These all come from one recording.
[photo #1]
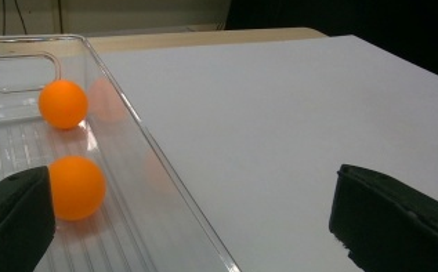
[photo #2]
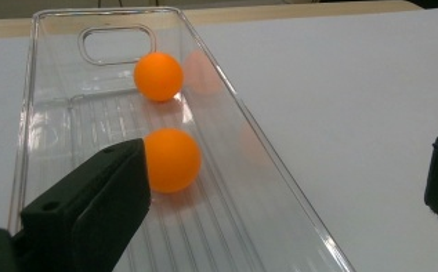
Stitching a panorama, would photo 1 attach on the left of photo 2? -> No
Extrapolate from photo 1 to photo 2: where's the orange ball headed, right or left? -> Right
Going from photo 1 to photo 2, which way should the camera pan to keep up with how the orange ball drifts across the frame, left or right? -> Right
